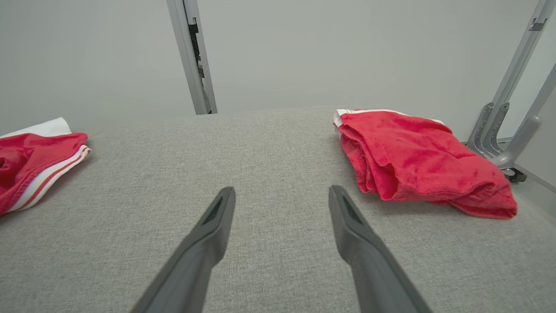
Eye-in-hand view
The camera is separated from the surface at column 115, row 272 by 16.6 cm.
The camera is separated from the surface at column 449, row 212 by 21.8 cm.
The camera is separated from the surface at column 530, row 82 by 77.7 cm.
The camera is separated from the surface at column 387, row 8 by 64.1 cm.
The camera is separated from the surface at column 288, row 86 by 72.9 cm.
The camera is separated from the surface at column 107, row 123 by 70.1 cm.
